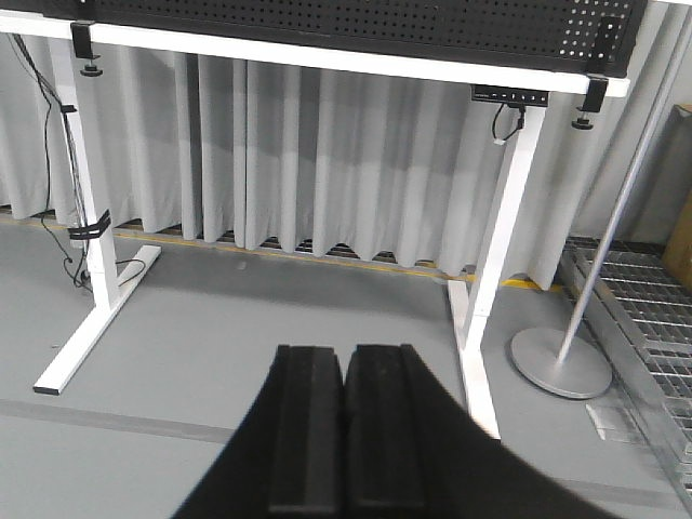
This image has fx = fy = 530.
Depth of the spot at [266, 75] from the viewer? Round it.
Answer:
162 cm.
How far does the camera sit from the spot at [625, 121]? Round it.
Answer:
Approximately 174 cm.
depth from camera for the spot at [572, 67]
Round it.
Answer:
93 cm.
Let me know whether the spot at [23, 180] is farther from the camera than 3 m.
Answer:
No.
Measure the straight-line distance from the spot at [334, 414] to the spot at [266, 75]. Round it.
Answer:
Straight line: 164 cm.
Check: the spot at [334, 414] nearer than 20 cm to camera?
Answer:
Yes.
